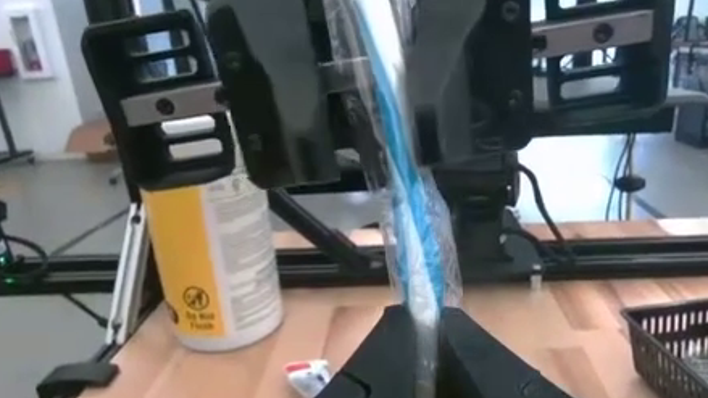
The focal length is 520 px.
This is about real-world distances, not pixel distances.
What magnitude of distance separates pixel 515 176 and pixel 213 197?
304 mm

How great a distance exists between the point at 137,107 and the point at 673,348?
419 mm

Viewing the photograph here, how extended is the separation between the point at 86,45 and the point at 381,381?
0.503 feet

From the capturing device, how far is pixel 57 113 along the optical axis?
188.08 inches

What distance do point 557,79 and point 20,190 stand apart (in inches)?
189.01

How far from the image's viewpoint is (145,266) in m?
0.55

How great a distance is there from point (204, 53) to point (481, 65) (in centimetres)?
9.1

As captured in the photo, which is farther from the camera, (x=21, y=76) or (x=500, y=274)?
(x=21, y=76)

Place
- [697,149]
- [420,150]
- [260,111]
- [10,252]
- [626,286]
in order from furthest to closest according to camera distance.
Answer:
[697,149]
[10,252]
[626,286]
[260,111]
[420,150]

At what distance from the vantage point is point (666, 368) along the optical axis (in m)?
0.34

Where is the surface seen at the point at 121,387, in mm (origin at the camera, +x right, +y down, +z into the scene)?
(-193, 157, 434)

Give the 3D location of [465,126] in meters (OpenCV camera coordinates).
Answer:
(0.025, -0.016, 0.118)

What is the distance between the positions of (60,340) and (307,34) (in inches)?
95.06

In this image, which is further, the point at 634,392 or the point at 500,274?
the point at 500,274

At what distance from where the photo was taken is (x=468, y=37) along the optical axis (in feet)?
0.40

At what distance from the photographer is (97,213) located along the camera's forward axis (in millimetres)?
3508

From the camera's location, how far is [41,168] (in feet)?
16.03

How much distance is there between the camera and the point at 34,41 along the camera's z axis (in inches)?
179.12

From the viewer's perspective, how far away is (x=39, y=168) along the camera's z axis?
488.6 cm

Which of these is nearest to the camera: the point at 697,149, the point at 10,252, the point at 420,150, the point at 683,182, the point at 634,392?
the point at 420,150

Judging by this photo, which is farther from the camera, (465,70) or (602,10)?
(602,10)

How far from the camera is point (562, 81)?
7.00 inches

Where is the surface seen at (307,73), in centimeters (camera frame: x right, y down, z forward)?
(-1.1, -2.9, 12.5)
